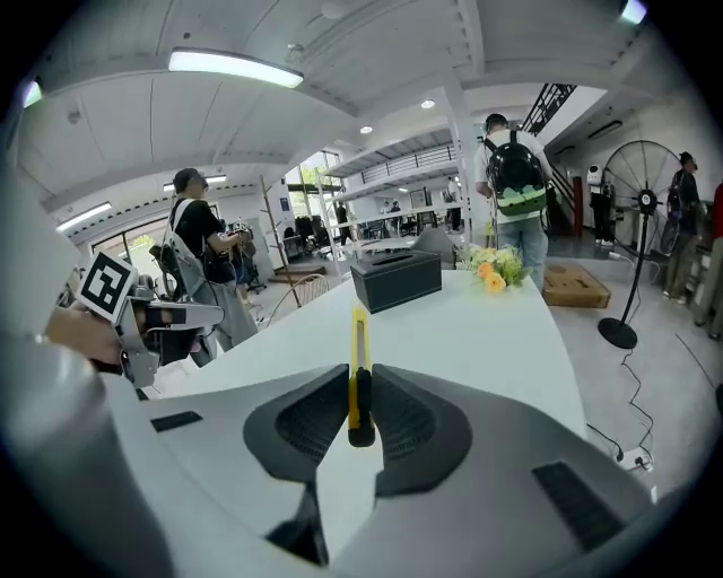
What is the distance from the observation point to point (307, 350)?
307 millimetres

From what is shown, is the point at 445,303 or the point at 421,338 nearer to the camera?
the point at 421,338

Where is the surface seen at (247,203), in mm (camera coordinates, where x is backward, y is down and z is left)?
(-4197, -2437, 3416)

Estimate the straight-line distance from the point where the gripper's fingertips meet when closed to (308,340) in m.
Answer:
0.262

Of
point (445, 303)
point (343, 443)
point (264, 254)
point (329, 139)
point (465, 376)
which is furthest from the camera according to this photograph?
point (264, 254)

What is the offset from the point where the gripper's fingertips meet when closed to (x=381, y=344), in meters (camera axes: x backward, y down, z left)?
(-0.180, 0.049, -0.037)

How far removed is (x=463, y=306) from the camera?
1.092 feet

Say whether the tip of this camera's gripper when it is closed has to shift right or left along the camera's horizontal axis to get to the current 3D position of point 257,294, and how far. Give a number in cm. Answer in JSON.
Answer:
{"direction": "left", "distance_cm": 257.1}

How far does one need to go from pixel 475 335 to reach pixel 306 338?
1.057ft

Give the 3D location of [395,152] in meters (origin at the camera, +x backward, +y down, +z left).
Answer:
(-1.957, -1.810, -0.435)

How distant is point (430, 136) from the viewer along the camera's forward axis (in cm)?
147.8

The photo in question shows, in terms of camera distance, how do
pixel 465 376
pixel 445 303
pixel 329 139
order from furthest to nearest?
pixel 329 139, pixel 445 303, pixel 465 376

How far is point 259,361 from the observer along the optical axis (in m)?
0.293

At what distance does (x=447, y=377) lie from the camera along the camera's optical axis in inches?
7.70

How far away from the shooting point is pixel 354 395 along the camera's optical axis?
96mm

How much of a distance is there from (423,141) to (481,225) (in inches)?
48.73

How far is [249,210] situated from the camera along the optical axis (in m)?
4.255

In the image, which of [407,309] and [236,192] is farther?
[236,192]

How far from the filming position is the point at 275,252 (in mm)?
4846

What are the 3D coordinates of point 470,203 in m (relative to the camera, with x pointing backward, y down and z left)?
(-1.753, -0.997, -1.286)

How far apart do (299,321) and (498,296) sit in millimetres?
485

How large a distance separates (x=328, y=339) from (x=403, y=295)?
0.196 metres

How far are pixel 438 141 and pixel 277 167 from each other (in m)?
3.669

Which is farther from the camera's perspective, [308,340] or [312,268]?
[312,268]

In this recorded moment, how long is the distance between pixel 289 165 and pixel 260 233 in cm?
221.2

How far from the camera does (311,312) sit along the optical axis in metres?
0.459

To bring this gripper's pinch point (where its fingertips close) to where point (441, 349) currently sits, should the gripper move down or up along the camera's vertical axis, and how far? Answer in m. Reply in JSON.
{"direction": "down", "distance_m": 0.046}
